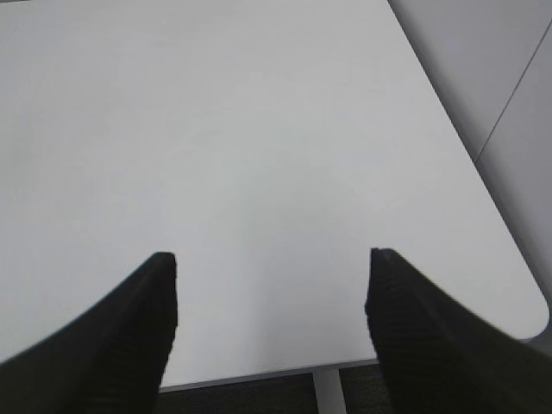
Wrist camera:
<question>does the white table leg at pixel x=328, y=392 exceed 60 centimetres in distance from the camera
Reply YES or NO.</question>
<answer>YES</answer>
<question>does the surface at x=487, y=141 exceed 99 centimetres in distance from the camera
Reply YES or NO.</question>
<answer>NO</answer>
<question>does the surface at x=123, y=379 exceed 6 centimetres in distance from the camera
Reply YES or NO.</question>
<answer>YES</answer>
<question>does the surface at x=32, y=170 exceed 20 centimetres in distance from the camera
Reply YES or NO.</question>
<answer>YES</answer>
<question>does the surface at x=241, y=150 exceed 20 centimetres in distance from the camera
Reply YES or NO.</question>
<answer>YES</answer>
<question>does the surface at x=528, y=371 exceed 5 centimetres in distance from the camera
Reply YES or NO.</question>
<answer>YES</answer>
